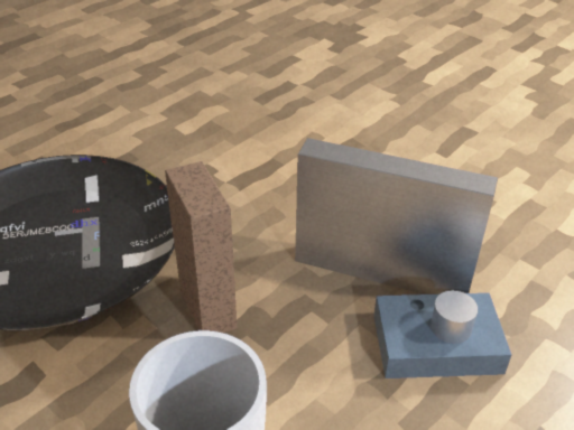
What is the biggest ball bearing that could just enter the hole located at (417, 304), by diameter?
around 0.5 in
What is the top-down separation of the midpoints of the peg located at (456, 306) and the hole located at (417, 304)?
around 1.4 in
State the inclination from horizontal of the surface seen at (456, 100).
around 0 deg
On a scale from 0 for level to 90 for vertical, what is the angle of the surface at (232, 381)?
around 87 deg
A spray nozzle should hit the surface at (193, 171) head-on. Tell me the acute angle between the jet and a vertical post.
around 0 deg
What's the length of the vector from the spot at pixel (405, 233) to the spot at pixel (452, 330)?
around 3.7 in
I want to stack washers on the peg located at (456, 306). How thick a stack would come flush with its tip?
around 1.0 in
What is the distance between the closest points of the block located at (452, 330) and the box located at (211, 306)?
around 4.8 in
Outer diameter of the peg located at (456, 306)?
around 1.3 in
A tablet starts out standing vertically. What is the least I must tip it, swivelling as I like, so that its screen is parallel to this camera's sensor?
around 41 deg
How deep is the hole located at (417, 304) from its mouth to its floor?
around 0.2 in
